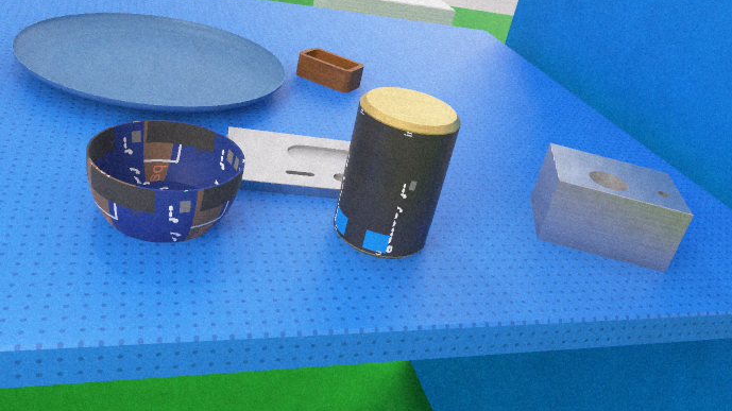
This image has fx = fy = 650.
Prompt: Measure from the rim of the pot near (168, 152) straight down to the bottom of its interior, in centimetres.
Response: 4.6 centimetres

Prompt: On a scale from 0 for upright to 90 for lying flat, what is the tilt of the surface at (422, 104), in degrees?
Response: 90 deg

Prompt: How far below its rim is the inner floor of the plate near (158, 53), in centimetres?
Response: 1.8 centimetres

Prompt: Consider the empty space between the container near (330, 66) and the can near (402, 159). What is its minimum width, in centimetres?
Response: 25.8 centimetres

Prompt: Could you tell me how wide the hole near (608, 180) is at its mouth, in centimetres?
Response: 3.4 centimetres

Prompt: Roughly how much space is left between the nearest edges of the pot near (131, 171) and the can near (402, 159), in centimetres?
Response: 7.2 centimetres

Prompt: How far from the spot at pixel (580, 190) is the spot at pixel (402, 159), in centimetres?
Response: 17.7 centimetres

